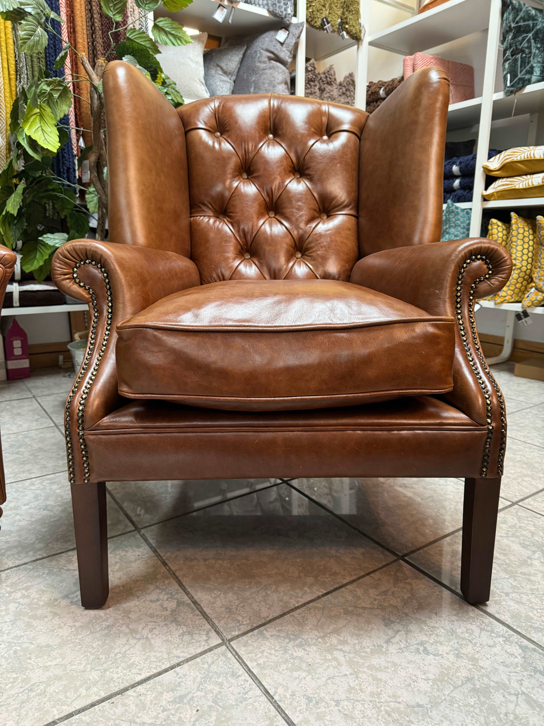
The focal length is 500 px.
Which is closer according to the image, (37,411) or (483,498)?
(483,498)

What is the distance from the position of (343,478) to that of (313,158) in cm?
87

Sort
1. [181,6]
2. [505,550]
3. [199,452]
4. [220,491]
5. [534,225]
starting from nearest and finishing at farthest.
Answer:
[199,452]
[505,550]
[220,491]
[181,6]
[534,225]

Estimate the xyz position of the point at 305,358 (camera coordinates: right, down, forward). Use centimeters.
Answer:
(5, -1, 73)

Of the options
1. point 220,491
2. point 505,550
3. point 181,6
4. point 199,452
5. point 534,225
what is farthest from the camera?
point 534,225

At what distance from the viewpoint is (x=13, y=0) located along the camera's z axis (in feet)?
4.70

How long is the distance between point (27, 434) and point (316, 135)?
1.29 metres

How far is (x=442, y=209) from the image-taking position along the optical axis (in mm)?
1099

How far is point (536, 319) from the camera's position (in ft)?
7.93

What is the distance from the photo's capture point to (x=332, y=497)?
3.95 feet

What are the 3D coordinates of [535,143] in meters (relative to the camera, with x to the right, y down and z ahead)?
(1.27, -1.06, 2.40)

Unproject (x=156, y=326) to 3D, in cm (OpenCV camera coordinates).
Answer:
(-17, -5, 73)

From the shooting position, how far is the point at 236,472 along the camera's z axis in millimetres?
786

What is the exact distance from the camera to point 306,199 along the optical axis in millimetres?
1380

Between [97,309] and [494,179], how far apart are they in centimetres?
203

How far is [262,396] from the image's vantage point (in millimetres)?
740

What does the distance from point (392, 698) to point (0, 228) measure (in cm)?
189

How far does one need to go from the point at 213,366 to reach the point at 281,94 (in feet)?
3.78

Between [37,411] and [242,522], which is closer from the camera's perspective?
[242,522]

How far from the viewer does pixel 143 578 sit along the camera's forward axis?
91 cm

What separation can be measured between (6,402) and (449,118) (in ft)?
8.07

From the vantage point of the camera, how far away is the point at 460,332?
33.0 inches

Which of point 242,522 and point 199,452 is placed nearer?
point 199,452
